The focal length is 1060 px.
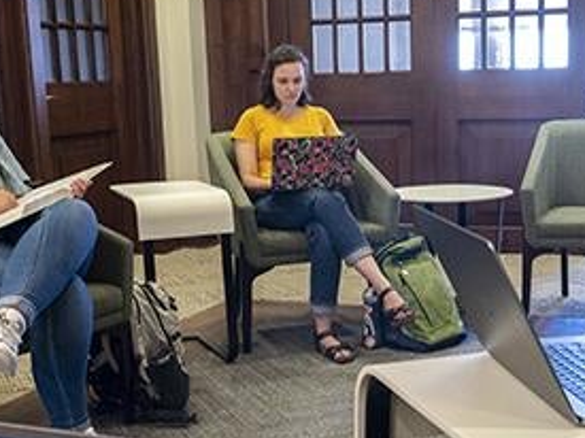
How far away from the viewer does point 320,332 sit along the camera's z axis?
3.62m

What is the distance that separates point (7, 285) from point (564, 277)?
2469mm

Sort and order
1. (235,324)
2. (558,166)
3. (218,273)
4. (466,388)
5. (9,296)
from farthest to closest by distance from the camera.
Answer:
1. (218,273)
2. (558,166)
3. (235,324)
4. (9,296)
5. (466,388)

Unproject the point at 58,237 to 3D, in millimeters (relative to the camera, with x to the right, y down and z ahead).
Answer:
(-571, 45, 2644)

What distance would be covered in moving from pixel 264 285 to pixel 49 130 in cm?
123

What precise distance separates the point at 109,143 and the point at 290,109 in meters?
1.75

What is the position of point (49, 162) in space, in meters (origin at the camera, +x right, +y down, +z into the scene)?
(-1.09, -0.25, 4.90)

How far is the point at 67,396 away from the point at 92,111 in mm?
2819

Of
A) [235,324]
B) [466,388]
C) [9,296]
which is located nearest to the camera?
[466,388]

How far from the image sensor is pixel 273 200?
364 cm

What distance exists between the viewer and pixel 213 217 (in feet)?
11.5

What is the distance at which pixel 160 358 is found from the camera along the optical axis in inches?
116

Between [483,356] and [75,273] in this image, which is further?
[75,273]

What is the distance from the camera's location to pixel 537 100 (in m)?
5.15

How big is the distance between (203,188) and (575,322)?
52.8 inches

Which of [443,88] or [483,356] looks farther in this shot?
[443,88]

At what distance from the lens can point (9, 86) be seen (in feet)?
15.3

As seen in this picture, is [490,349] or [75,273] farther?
[75,273]

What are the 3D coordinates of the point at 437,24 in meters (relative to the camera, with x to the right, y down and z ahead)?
(0.72, -0.96, 5.27)

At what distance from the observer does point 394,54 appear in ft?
17.8

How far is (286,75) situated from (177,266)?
5.37 ft

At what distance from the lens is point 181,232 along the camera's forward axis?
138 inches

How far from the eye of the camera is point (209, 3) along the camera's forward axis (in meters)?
5.59
